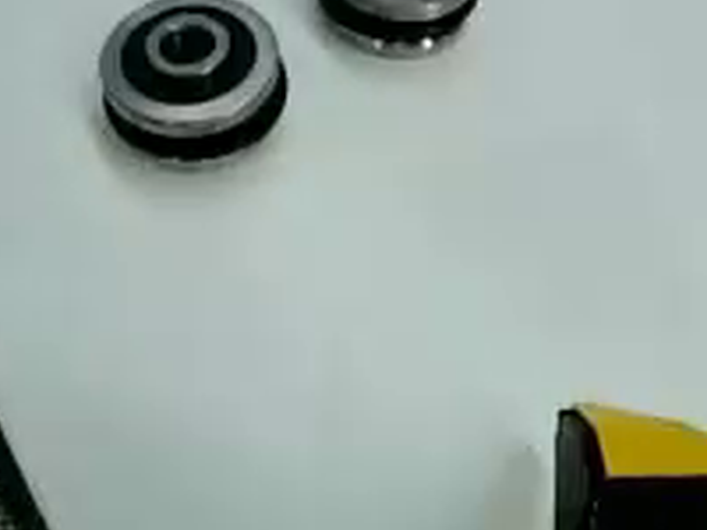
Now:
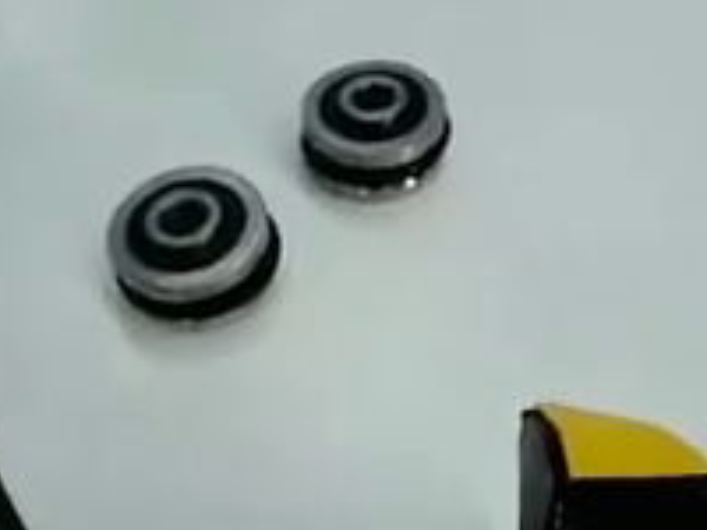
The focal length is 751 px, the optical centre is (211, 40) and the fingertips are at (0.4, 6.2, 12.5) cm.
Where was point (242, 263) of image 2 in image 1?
[244, 103]
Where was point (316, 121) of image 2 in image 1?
out of view
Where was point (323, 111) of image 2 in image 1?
out of view
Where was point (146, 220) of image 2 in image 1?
[146, 43]
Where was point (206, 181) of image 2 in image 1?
[215, 9]
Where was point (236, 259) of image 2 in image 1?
[239, 97]
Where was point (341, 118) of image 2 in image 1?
out of view
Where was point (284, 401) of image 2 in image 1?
[281, 262]
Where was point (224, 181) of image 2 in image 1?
[234, 12]
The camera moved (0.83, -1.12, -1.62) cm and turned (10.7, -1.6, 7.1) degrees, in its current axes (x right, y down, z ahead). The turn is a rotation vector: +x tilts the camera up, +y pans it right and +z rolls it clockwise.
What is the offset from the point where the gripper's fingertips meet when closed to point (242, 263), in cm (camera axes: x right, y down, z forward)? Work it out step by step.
In image 1: (244, 103)
Lens distortion: small
Corrected for the turn = (244, 103) rotated by (-10.7, 1.6, -7.1) degrees = (283, 242)
Disparity in x = 283 - 242 = 41 px
Pixels from centre = 283 - 211 = 72 px
Depth = (focal length · move right - pixels from centre · move ahead) / disparity = (751 · 0.83 - 72 · (-1.62)) / 41 = (623.33 - (-116.64)) / 41 = 739.97 / 41 = 18.0 cm
Right of the camera ≈ 0.8 cm
Down from the camera ≈ 5.5 cm
Offset = (right, down, depth) - fingertips = (0.8, 5.5, 18.0) - (0.4, 6.2, 12.5) = (0.4, -0.7, 5.5) cm
Between the fingers? no
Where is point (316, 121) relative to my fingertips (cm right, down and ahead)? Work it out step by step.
In image 1: out of view, so can't triangulate
Depth ≈ 20.7 cm
Right of the camera = (x - centre x) · depth / focal length = (316 - 211) · 20.7 / 751 = 2.9 cm
Down from the camera = (y - centre y) · depth / focal length = (121 - 40) · 20.7 / 751 = 2.2 cm
Offset = (right, down, depth) - fingertips = (2.9, 2.2, 20.7) - (0.4, 6.2, 12.5) = (2.5, -4.0, 8.2) cm
Between the fingers? no
